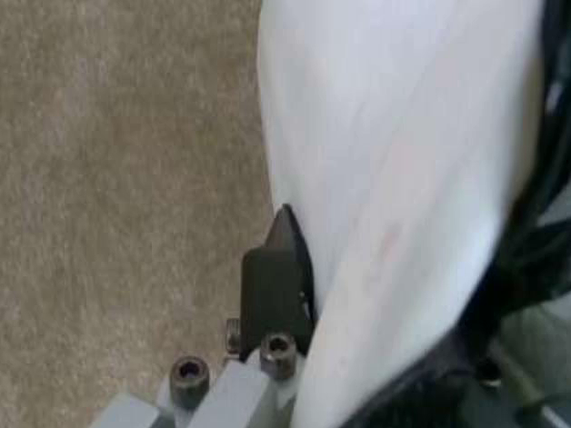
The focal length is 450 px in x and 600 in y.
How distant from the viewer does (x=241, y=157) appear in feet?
1.18

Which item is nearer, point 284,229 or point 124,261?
point 284,229

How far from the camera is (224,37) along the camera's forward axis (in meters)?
0.36

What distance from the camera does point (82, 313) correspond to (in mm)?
308

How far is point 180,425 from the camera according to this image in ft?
0.28

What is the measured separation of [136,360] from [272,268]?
0.24 m

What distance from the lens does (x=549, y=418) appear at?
80 mm

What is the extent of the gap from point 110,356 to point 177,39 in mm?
188

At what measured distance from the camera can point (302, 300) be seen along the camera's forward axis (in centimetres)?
11.1

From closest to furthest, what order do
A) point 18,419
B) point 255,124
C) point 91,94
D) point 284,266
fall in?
point 284,266
point 18,419
point 91,94
point 255,124

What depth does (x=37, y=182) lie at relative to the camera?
30.5 centimetres

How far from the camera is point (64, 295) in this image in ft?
1.00

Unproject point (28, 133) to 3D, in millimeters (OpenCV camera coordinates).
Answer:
(-182, -43, 306)

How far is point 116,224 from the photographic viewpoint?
0.32 meters

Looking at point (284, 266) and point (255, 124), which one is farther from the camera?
point (255, 124)

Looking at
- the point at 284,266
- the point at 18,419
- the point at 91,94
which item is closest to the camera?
the point at 284,266

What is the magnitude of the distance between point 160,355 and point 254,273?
0.23 metres

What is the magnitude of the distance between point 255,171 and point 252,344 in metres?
0.26

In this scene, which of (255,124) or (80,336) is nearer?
(80,336)

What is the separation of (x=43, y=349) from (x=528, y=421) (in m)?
0.30

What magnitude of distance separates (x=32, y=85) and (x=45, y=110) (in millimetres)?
16

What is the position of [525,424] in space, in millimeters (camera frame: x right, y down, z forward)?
(44, 29, 83)

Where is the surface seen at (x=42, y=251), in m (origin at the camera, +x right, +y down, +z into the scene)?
(-0.171, 0.020, 0.303)
